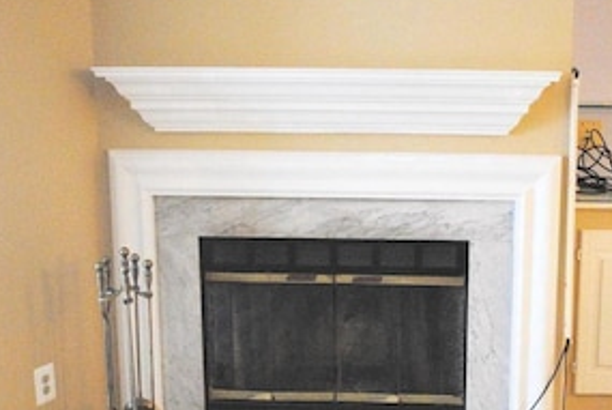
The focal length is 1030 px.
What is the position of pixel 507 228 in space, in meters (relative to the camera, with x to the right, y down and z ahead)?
(0.68, 0.08, 3.42)

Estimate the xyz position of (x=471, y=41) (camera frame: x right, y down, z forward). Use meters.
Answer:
(0.55, -0.54, 3.37)

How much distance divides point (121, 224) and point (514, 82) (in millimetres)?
1429

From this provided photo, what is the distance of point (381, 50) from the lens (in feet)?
11.2

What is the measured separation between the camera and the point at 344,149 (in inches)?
136

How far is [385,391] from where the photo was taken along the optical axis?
3597mm

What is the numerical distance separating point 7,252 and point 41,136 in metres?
0.38

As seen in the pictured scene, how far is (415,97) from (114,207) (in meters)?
1.11

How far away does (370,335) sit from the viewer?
3586 millimetres

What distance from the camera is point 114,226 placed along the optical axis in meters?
3.64

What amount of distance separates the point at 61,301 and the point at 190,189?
559 millimetres

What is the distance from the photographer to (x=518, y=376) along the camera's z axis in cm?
346

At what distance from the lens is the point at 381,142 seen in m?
3.42

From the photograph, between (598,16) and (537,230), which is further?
(598,16)

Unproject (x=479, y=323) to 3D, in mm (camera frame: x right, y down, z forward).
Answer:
(599, 407, 3482)

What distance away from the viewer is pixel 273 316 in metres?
3.62

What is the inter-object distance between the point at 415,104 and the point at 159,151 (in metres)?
0.89

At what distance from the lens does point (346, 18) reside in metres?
3.43

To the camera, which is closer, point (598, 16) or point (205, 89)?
point (205, 89)

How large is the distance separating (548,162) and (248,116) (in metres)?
1.00
